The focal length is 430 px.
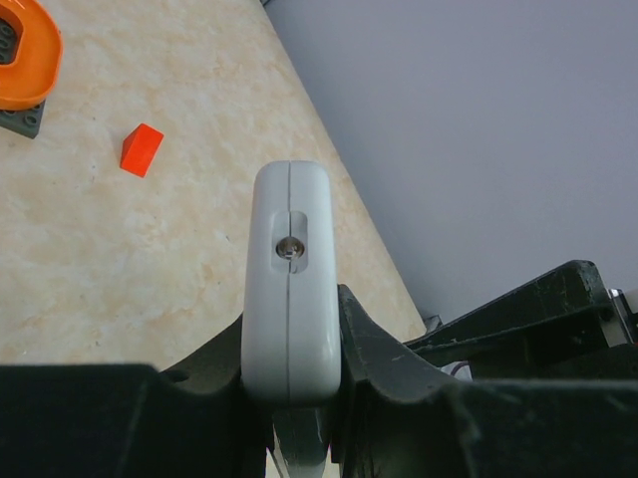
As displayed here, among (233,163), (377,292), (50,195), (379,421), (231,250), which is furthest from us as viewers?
(377,292)

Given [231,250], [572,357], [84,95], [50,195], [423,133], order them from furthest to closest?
[423,133], [231,250], [84,95], [50,195], [572,357]

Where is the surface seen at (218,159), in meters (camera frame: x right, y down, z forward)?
(-0.125, -0.098, 0.530)

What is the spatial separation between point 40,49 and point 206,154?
19.8 cm

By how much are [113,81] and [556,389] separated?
503 millimetres

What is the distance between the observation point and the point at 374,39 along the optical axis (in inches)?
30.62

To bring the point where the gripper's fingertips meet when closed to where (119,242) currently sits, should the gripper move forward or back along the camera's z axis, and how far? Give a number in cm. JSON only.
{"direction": "forward", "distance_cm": 22.8}

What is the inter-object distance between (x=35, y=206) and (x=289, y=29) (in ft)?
2.188

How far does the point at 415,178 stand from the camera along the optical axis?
31.84 inches

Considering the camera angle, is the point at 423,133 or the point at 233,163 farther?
the point at 423,133

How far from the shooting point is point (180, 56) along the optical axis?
0.548m

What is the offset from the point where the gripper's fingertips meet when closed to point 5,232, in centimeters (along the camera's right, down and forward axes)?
(-22.6, -2.4, 15.7)

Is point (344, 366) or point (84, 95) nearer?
point (344, 366)

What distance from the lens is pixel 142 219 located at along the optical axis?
406mm

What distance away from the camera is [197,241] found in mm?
451

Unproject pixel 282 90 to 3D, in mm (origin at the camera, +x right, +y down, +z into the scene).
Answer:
(-63, -255, 733)

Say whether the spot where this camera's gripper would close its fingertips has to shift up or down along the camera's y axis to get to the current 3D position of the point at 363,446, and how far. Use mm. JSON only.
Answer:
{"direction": "down", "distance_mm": 19}

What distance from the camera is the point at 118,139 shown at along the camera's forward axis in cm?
41.9

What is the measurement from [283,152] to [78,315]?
1.330ft

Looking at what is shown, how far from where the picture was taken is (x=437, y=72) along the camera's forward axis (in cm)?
74.3

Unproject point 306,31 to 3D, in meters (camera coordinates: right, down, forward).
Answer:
(-0.025, -0.404, 0.832)

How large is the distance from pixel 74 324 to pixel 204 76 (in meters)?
0.383

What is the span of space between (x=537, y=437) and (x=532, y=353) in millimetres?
200

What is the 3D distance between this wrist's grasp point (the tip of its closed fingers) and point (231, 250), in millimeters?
350

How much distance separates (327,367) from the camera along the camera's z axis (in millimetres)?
76

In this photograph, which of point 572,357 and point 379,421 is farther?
point 572,357

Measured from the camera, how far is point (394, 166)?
82.0 centimetres
